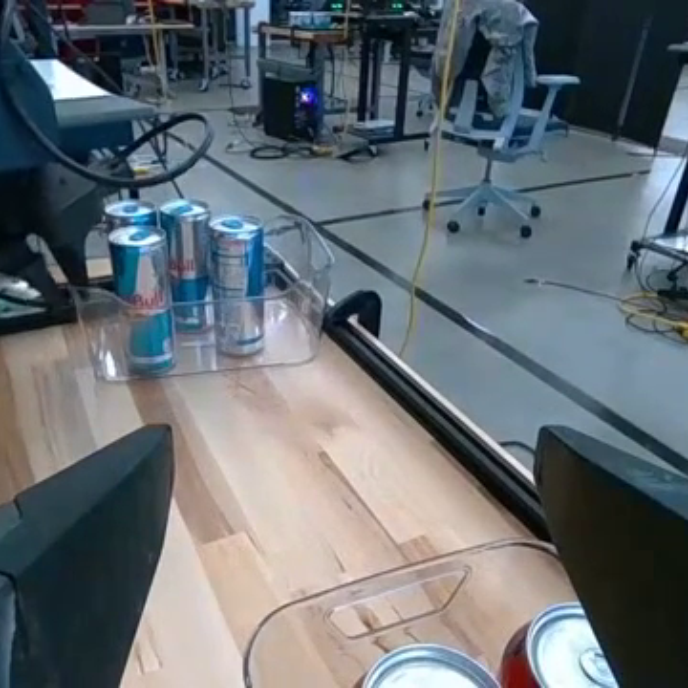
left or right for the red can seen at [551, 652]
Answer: Right.
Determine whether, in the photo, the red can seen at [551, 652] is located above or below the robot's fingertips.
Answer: Below.
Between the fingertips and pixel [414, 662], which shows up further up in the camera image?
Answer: The fingertips.
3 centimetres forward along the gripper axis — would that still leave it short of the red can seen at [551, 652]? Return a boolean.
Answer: True
